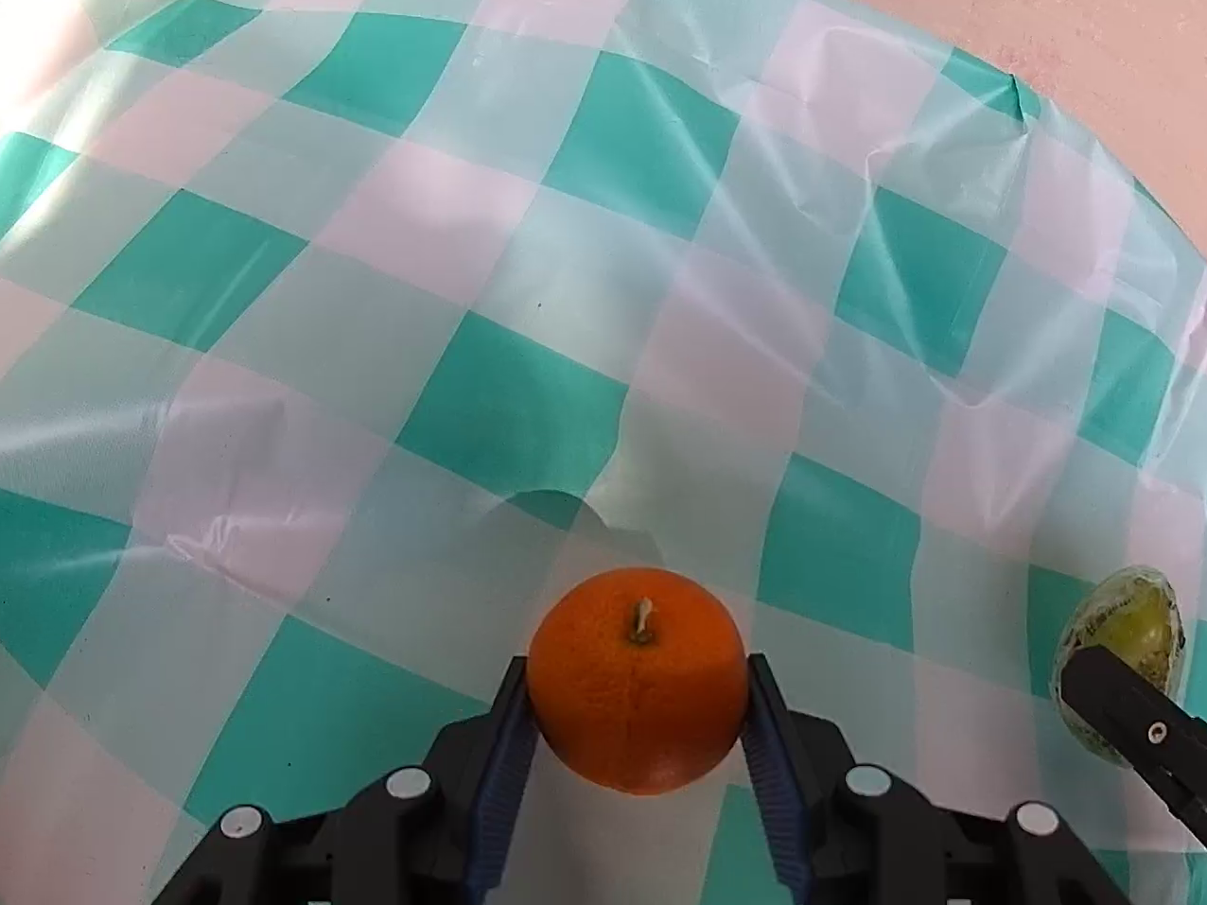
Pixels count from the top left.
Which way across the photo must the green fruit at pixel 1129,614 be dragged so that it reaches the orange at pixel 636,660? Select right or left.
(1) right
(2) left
2
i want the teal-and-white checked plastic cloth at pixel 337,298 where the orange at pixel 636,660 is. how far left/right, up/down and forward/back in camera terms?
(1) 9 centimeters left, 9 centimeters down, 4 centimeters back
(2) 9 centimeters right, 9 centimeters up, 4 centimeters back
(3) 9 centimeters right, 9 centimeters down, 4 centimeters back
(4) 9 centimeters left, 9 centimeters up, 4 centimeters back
3
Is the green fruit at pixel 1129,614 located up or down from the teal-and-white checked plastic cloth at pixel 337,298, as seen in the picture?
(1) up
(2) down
2
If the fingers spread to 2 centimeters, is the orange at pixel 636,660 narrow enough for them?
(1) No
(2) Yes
1
